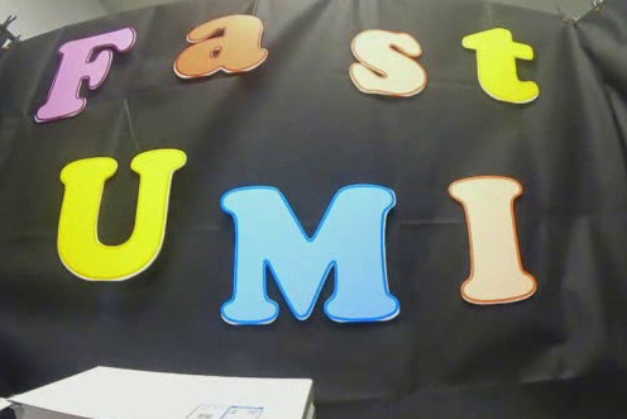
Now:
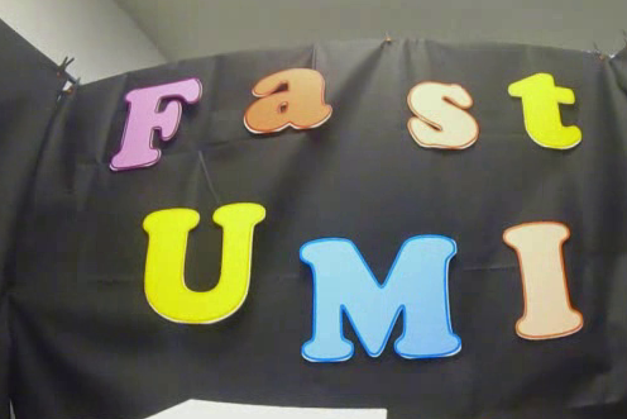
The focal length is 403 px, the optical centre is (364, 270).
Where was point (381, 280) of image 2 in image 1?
[310, 233]
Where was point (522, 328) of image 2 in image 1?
[468, 291]
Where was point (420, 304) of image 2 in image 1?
[353, 260]
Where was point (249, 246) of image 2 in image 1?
[167, 194]
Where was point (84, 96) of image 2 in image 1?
[21, 52]
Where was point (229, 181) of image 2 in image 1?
[152, 128]
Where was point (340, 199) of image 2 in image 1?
[270, 146]
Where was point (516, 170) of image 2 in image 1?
[465, 122]
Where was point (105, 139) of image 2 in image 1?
[33, 92]
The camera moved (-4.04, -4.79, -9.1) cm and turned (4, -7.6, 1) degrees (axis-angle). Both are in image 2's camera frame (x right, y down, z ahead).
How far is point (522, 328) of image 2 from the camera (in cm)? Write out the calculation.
Same point in image 1: (468, 291)
Lens distortion: too large to triangulate
Depth ≈ 82.2 cm
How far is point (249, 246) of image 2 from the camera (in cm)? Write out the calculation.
Same point in image 1: (167, 194)
Lens distortion: too large to triangulate
Depth ≈ 88.6 cm
